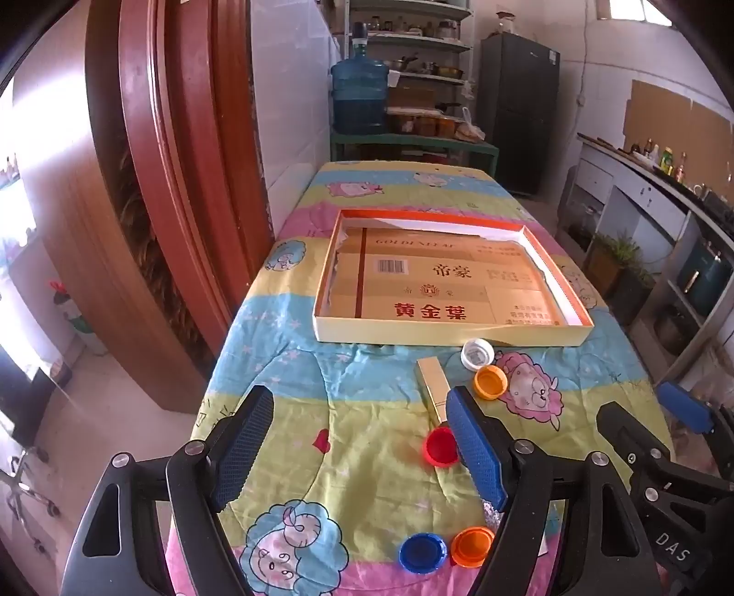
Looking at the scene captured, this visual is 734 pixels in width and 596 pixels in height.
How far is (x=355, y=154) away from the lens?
181.9cm

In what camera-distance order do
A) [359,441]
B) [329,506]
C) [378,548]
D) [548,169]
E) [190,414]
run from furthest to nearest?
[548,169] > [190,414] > [359,441] > [329,506] > [378,548]

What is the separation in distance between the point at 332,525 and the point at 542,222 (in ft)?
7.368

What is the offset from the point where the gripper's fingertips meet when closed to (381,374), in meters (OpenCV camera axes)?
(0.017, 0.017, 0.109)

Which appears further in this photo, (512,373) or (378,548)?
(512,373)

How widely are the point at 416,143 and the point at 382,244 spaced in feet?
3.369

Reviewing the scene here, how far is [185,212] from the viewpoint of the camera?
0.276m

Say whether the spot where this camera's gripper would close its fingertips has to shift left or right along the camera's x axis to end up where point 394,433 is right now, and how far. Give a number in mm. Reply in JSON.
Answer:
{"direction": "right", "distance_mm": 25}

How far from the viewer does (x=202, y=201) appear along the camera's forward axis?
0.277m

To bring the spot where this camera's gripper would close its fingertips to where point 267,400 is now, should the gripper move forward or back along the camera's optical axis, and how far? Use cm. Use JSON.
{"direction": "back", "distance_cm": 2.9}

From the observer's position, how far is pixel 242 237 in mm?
324

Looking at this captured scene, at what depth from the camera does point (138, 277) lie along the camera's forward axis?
0.357 m

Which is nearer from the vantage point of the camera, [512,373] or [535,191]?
[512,373]

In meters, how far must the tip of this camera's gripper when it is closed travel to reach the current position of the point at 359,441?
0.090

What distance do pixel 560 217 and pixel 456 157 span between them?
40.81 inches

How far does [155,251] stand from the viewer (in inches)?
13.51

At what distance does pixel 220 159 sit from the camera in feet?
0.805

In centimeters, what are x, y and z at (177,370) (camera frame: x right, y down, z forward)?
(-42.3, 13.0, 54.3)

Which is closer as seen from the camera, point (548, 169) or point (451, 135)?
point (451, 135)

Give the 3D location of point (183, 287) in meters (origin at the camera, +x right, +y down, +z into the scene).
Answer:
(-0.271, -0.040, 0.369)

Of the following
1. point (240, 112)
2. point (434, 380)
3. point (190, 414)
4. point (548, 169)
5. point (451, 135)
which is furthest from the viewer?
point (548, 169)

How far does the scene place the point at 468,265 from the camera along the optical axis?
1.138 feet

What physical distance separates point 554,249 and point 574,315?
0.672ft

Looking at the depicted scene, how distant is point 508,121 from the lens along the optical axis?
1632mm

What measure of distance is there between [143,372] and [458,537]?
76.5 cm

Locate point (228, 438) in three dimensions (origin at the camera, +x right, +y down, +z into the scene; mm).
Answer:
(-40, 37, 73)

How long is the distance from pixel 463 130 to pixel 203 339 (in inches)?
54.25
